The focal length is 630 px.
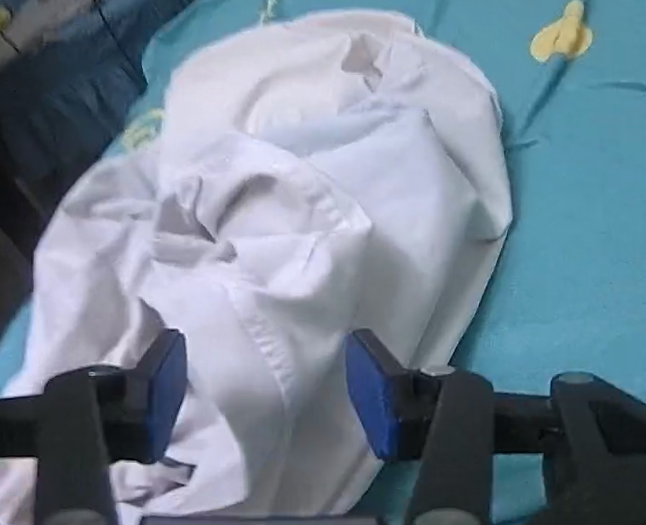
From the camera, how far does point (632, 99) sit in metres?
0.366

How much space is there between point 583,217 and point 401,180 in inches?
4.73

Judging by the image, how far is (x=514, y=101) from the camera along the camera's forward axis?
0.407 metres

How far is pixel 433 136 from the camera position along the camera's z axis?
272 millimetres

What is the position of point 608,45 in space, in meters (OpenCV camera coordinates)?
(0.215, -0.154, 0.416)

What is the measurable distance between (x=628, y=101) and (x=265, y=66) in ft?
0.772

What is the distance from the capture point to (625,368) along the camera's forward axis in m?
0.248

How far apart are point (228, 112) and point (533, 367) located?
22.4 centimetres

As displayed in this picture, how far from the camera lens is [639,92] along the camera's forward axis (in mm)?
369

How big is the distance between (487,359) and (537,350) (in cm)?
2.3

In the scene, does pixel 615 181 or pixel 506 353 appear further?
pixel 615 181

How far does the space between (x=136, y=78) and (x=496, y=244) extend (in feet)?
2.842

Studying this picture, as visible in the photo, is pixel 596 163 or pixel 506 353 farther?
pixel 596 163

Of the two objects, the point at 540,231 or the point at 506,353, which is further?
the point at 540,231

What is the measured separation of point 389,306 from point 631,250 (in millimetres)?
147

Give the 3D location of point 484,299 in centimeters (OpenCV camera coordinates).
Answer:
(7.9, 1.9, 30.3)

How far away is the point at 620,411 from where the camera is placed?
85mm

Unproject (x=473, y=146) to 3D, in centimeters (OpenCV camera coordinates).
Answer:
(7.4, -5.6, 30.1)

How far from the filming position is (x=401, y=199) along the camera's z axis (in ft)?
0.838

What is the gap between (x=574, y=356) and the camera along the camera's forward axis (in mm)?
263

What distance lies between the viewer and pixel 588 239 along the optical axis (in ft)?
1.003
